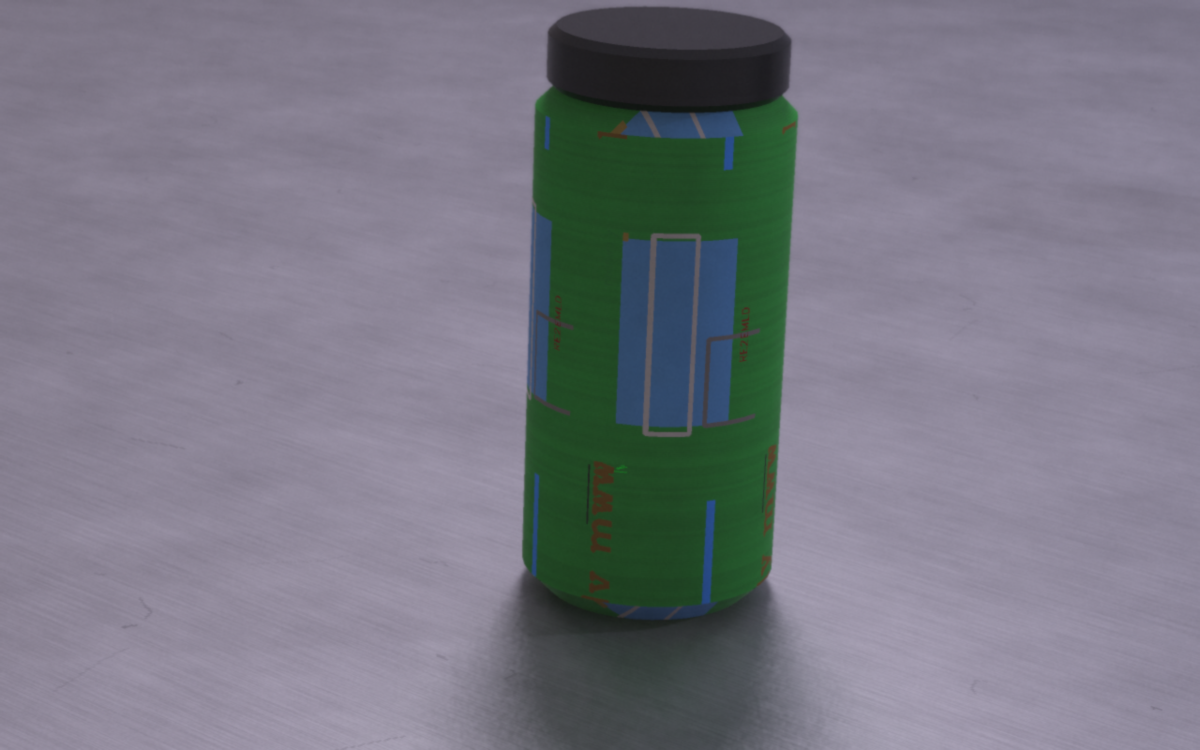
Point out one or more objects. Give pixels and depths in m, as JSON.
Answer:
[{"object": "jar", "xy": [657, 308], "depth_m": 0.644}]

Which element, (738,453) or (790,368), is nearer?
(738,453)

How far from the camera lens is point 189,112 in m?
1.197

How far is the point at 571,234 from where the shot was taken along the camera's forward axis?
64.8 centimetres

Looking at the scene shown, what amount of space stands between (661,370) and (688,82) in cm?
7.0

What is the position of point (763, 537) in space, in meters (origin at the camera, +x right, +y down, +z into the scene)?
(0.041, 0.041, 0.681)

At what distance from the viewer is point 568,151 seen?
25.30 inches

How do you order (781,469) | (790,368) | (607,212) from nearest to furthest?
(607,212) < (781,469) < (790,368)

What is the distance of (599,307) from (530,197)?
432 mm

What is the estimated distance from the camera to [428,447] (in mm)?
791

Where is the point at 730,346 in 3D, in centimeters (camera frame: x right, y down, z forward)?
(3.1, -0.7, 65.2)

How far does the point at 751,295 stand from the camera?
0.652 metres

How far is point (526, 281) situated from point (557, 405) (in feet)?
0.986

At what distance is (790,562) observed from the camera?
71.5 cm

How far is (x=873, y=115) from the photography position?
4.073 feet

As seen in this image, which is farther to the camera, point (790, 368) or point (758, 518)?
point (790, 368)

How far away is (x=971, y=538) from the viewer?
736mm

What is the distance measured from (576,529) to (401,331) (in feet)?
0.801
